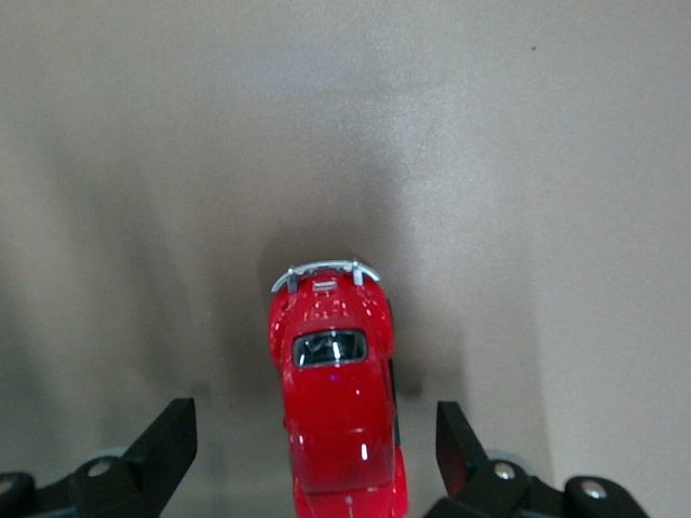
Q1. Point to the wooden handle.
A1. Wooden handle not found.

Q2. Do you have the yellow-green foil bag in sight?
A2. No.

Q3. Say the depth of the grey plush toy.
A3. No grey plush toy in view.

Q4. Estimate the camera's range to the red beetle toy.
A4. 126 mm.

